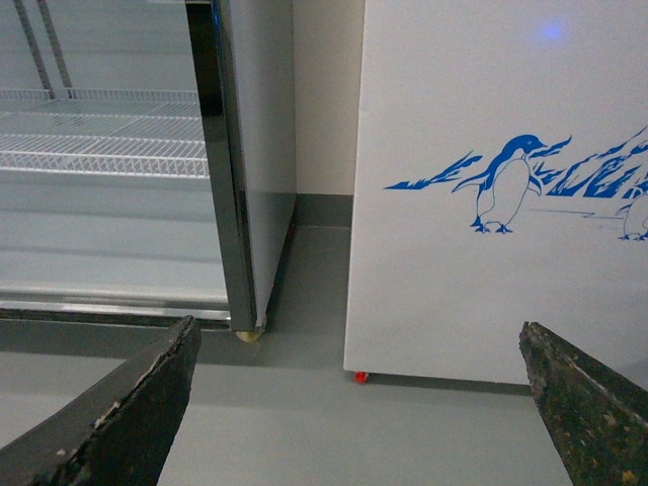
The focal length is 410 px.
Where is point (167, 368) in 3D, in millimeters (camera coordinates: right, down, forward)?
(-32, 24, 81)

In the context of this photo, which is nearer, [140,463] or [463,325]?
[140,463]

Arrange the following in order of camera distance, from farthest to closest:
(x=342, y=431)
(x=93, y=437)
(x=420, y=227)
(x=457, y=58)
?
(x=342, y=431) → (x=420, y=227) → (x=457, y=58) → (x=93, y=437)

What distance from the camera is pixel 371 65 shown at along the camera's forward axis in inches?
15.77

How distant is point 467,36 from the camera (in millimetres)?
390

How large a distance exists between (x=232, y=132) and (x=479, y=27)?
0.934ft

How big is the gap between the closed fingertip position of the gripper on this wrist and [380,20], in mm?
367

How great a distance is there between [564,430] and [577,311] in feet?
1.77

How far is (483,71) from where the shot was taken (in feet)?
1.33

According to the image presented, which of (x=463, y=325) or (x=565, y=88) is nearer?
(x=565, y=88)

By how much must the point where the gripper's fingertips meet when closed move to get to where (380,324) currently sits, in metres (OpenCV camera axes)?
(0.075, 0.091, 0.497)

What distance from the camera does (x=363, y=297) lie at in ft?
1.88

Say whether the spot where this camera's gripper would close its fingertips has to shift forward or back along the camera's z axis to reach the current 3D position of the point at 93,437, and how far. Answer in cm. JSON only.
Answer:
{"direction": "back", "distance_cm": 4.0}

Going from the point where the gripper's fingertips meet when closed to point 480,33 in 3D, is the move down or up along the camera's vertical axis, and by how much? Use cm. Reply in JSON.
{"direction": "up", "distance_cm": 22.9}

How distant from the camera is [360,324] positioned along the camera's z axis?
60.8cm

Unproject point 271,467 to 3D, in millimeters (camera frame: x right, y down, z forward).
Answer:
(-77, 325, 597)

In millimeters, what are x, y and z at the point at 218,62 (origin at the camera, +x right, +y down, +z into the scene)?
(-111, -197, 425)

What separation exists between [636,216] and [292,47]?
670 millimetres

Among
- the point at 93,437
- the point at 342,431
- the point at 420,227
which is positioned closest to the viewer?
the point at 93,437

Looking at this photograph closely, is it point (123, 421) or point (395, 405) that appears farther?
point (395, 405)

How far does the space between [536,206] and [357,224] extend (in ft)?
0.68

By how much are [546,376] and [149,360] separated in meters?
0.08

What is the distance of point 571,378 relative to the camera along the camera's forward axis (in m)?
0.08

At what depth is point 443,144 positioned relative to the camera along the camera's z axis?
0.44 meters

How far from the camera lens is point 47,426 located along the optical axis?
0.06 metres

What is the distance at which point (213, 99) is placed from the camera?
0.45 m

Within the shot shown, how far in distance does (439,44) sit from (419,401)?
1.754ft
